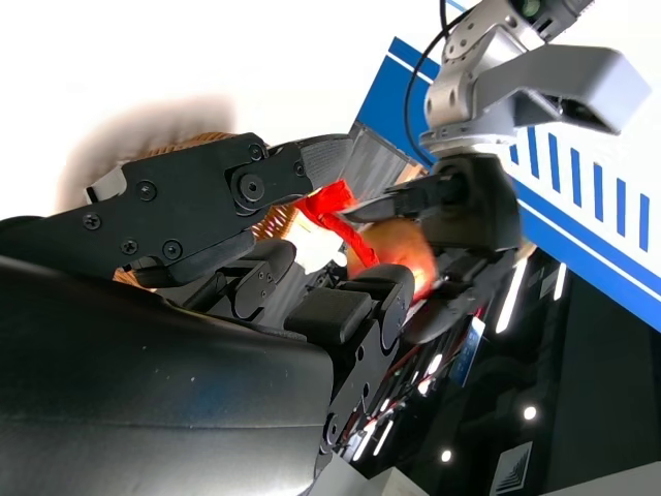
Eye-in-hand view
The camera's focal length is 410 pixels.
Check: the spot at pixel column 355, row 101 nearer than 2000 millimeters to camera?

Yep.

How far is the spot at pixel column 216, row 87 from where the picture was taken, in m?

Around 0.338 meters.

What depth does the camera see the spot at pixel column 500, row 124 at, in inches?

Around 11.9 inches.

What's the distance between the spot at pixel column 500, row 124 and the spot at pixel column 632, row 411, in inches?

Around 136.0 inches.

